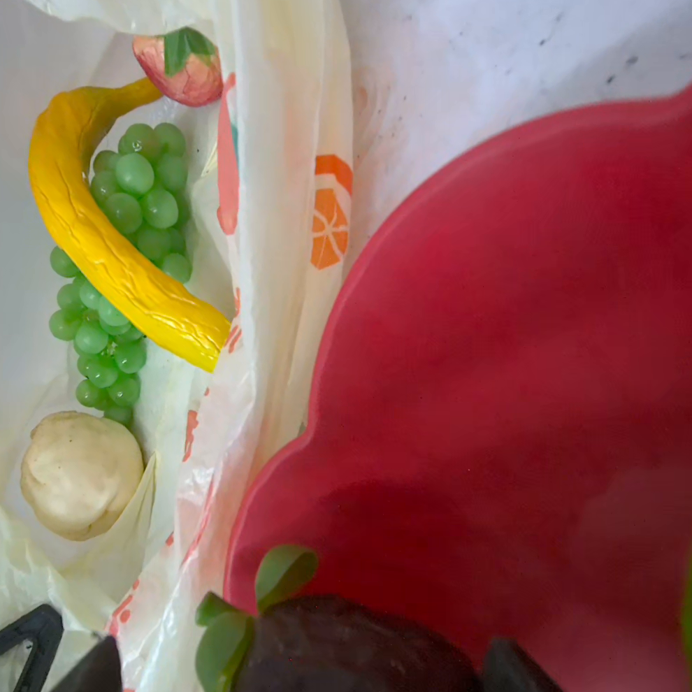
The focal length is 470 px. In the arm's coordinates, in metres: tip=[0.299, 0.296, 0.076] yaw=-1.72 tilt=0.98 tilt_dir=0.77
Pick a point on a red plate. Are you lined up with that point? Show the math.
Red plate: pixel (625, 319)
Spot straight below the gripper: (444, 603)
Offset right in the picture ~ 0.048 m
Offset up in the picture ~ 0.065 m
Picture right, in the arm's axes = (cos(yaw), sin(yaw)) = (cos(-1.72), sin(-1.72)) = (-0.149, -0.989)
Picture up, in the arm's axes = (-sin(yaw), cos(yaw)) = (0.989, -0.149)
Move = offset right * picture right + offset up * picture up = 0.048 * (-0.149, -0.989) + 0.065 * (0.989, -0.149) = (0.057, -0.057) m
Goal = tip + move = (0.299, 0.296) + (0.057, -0.057) = (0.356, 0.239) m
Length of the move = sqrt(0.057**2 + (-0.057)**2) = 0.081 m
Lined up (within 0.02 m)? 0.081 >= 0.02, so no
